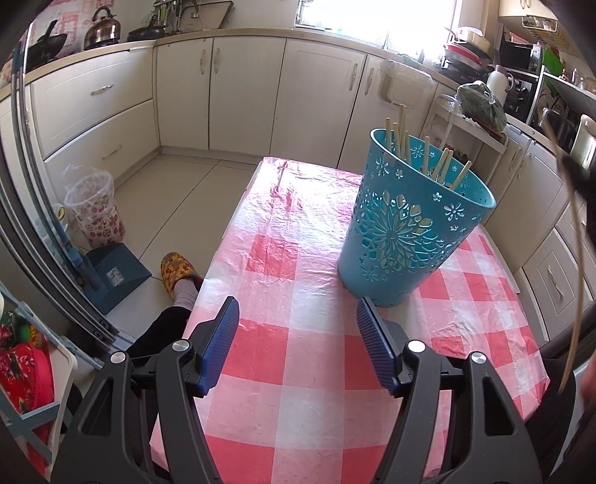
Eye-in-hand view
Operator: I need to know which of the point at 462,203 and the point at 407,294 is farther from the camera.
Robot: The point at 407,294
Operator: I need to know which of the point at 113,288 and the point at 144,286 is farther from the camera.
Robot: The point at 144,286
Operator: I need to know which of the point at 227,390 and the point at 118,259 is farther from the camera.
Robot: The point at 118,259
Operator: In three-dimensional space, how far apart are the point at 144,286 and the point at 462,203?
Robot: 33.0 inches
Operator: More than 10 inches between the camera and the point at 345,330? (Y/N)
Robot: N
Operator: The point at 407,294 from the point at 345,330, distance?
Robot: 3.1 inches
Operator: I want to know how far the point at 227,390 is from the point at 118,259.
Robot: 31.7 inches
